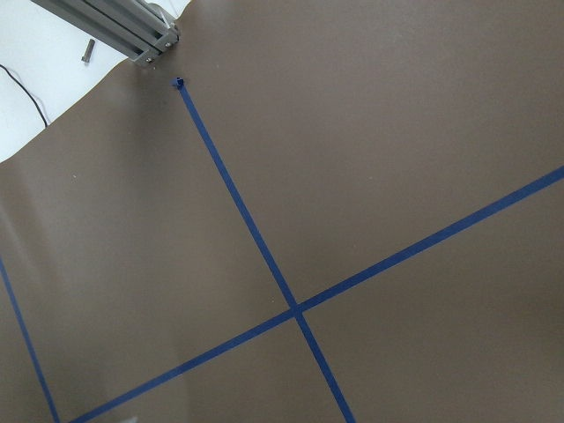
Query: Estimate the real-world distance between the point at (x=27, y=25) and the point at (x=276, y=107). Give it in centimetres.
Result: approx. 59.9 cm
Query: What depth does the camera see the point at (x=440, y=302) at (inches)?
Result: approx. 16.4 in
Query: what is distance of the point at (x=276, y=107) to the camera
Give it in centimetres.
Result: approx. 48.3 cm
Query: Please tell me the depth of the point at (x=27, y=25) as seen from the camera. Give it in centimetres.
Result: approx. 76.7 cm
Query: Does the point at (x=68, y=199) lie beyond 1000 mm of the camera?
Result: no
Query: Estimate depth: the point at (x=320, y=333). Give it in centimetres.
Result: approx. 45.6 cm
